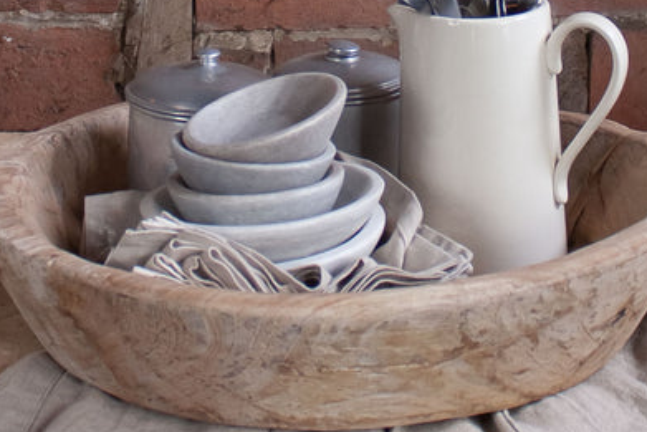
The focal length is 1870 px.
How far does the camera sit from the white ceramic pitcher (m)? No need to be exact. -> 1.4 m
The point at (93,42) vs the point at (230,186), which is nearer the lens? -> the point at (230,186)
Give the 3D distance separating the point at (230,186) and the point at (412,179). Answer in m. No need to be exact. -> 0.2 m
Find which of the point at (98,28) and the point at (412,179) lies farther from the camera. -> the point at (98,28)
So how far is the white ceramic pitcher at (492,126) from the point at (98,28) (m)? No need to be exact. -> 0.6 m
